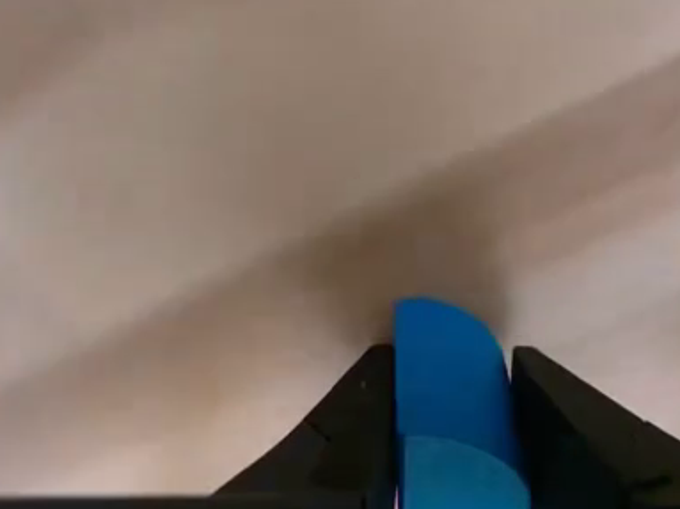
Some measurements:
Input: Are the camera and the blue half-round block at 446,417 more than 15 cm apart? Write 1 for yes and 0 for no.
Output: 0
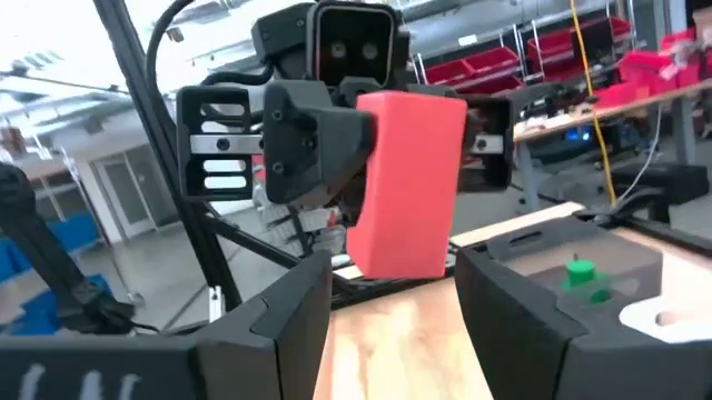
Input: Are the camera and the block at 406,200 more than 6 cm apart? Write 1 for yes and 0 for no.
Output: 1
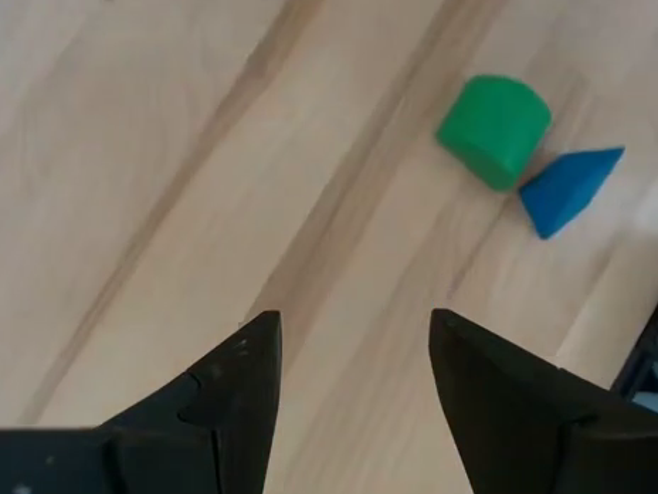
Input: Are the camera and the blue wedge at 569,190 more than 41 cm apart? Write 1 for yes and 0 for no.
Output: 0
